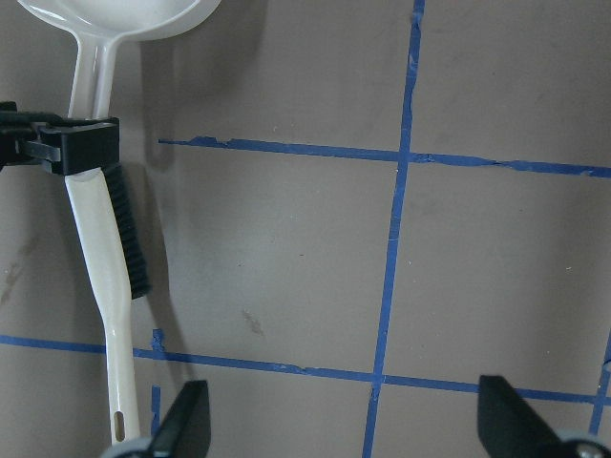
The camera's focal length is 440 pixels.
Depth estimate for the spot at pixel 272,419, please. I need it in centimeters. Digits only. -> 49.9
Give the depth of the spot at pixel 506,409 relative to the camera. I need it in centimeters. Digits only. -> 12.4
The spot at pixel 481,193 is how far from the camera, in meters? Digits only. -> 0.442
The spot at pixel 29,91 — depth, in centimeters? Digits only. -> 45.5
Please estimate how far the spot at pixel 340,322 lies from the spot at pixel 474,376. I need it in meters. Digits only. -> 0.155
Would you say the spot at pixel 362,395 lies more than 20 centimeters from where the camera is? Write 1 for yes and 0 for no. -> 1
